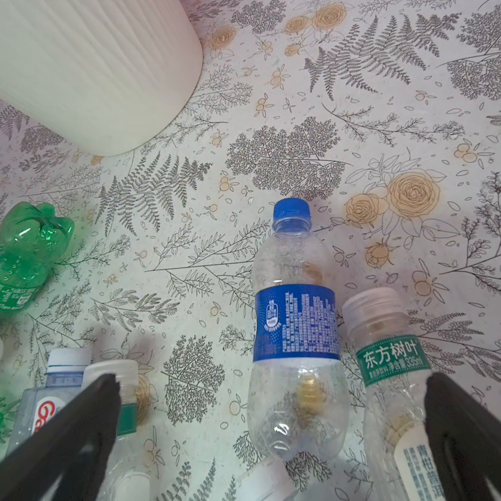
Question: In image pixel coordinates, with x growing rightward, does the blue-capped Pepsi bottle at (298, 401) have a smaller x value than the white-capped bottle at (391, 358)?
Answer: yes

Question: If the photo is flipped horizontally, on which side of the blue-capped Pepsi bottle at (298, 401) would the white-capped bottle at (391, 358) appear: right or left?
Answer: left

